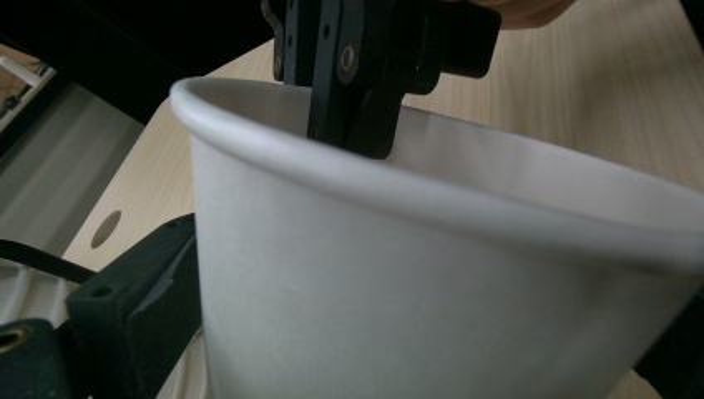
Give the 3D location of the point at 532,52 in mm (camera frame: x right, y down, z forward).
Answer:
(100, -82, 199)

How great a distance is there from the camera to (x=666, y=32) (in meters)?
0.161

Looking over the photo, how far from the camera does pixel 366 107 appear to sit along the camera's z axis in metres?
0.081

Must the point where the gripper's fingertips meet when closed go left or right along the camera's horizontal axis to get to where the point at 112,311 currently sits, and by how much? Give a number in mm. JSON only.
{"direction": "left", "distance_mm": 50}

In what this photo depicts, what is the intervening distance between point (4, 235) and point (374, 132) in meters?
1.668

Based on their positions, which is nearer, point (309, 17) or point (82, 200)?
point (309, 17)

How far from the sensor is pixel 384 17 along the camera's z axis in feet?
0.232

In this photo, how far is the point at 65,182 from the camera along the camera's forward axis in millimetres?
1403

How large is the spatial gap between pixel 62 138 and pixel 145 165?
1.331 m

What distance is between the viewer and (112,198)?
456 millimetres

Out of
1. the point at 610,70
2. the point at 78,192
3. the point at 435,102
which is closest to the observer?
the point at 610,70

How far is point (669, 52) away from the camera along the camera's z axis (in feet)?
0.510

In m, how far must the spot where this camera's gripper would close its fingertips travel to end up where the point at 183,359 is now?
0.118

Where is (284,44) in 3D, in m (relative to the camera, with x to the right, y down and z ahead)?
(-0.022, -0.050, 0.115)

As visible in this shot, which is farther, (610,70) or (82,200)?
(82,200)

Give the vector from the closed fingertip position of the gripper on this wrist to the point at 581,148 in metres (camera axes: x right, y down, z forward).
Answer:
(0.090, -0.029, 0.041)

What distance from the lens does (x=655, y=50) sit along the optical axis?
15.9cm

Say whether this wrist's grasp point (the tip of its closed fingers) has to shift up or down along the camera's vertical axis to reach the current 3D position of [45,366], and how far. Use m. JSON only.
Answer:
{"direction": "down", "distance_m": 0.017}

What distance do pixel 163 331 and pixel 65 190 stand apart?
1717 mm

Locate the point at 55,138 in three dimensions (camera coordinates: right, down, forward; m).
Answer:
(-1.164, -0.239, 1.402)

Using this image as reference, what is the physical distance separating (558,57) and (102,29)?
1393 millimetres

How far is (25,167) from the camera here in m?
1.313

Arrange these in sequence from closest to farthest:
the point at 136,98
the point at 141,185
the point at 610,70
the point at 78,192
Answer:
the point at 610,70 → the point at 141,185 → the point at 136,98 → the point at 78,192

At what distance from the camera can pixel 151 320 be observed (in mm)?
66

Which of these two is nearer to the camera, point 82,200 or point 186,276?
point 186,276

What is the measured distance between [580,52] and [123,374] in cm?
22.3

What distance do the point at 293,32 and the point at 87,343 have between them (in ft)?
0.302
